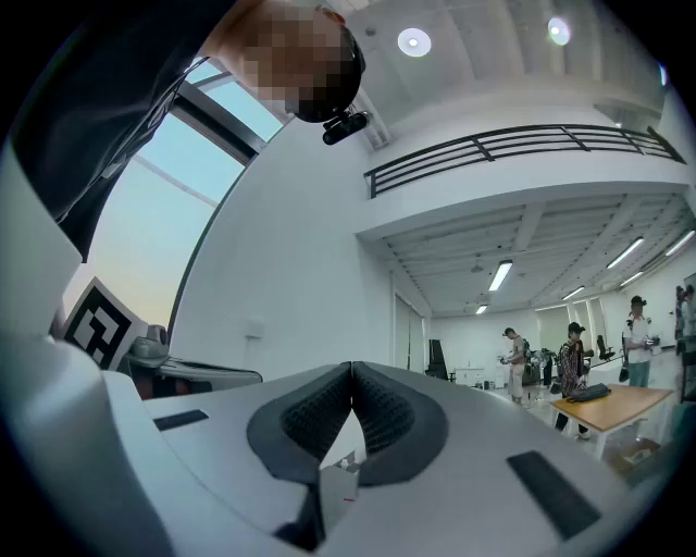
[request] The spot at [368, 169] or the spot at [338, 200]: which one is nearer the camera?
[reply] spot at [338, 200]
[request] Depth estimate for the spot at [266, 363], please. I need it in metres.
[reply] 0.76
[request] What's the range from the camera to the spot at [496, 197]? I need it in metres.
[reply] 1.05
[request] Is the spot at [308, 134] located more distant from the camera compared to the spot at [420, 135]? Write 1 for yes and 0 for no.
[reply] 0
[request] Estimate the distance from the camera to the spot at [406, 280]. I need it in metres.
[reply] 3.13
